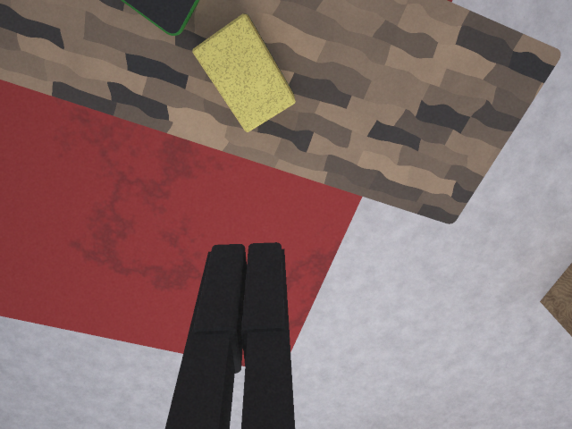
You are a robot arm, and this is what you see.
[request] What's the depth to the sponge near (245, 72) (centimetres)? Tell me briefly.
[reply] I'd estimate 34cm.
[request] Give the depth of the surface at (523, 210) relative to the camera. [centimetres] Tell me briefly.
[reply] I'd estimate 135cm.
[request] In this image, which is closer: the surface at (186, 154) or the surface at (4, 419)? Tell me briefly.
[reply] the surface at (186, 154)
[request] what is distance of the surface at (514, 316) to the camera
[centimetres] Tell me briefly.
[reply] It's 159cm away.
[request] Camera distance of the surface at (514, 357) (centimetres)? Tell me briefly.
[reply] Looks like 171cm.
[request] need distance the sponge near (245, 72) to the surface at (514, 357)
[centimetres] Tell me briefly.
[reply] It comes to 191cm.
